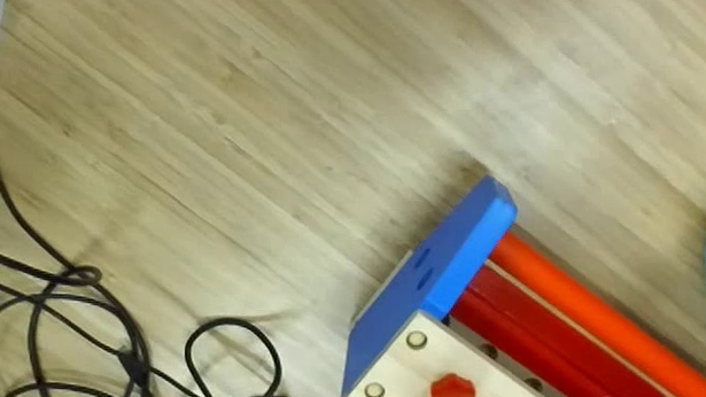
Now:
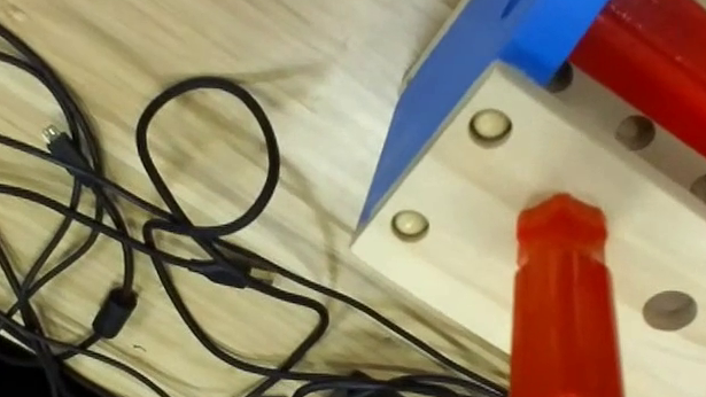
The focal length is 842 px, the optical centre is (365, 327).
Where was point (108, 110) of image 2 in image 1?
[160, 338]
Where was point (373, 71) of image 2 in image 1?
[331, 316]
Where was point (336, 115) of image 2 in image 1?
[308, 341]
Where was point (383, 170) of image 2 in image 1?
[355, 363]
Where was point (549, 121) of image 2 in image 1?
[446, 337]
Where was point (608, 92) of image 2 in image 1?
[471, 331]
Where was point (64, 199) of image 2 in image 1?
[118, 394]
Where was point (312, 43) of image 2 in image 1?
[296, 299]
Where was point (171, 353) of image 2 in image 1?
out of view
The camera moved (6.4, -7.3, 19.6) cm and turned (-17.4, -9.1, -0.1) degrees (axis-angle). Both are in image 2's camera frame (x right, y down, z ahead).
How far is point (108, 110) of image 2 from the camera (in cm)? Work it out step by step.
Same point in image 1: (160, 338)
Lens distortion: small
Corrected for the turn = (160, 338) rotated by (17.4, 9.1, 0.1) degrees = (293, 78)
Shift in x = 293 − 108 = 185 px
Pixels from centre = 293 − 365 = -72 px
Depth = (focal length × move right − pixels from centre × move ahead) ÷ shift = (842 × 6.4 − (-72) × 19.6) ÷ 185 = (5388.8 − (-1411.2)) ÷ 185 = 6800 ÷ 185 = 36.8 cm
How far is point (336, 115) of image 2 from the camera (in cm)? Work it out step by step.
Same point in image 1: (308, 341)
Lens distortion: small
Corrected for the turn = (308, 341) rotated by (17.4, 9.1, 0.1) degrees = (444, 78)
Shift in x = 444 − 336 = 108 px
Pixels from centre = 444 − 365 = 79 px
Depth = (focal length × move right − pixels from centre × move ahead) ÷ shift = (842 × 6.4 − 79 × 19.6) ÷ 108 = (5388.8 − 1548.4) ÷ 108 = 3840.4 ÷ 108 = 35.6 cm
